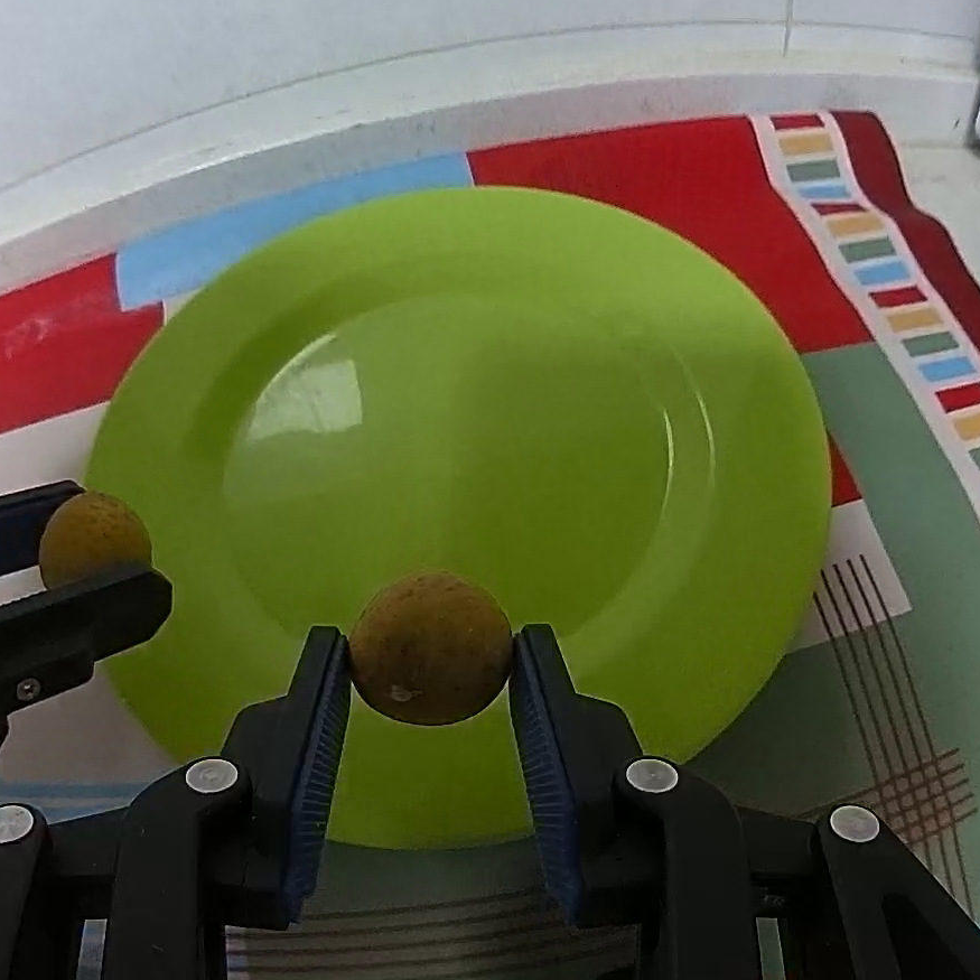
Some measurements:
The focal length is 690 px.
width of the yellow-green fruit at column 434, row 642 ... 2.7 cm
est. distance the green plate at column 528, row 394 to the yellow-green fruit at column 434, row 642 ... 11.1 cm
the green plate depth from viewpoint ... 20.5 cm
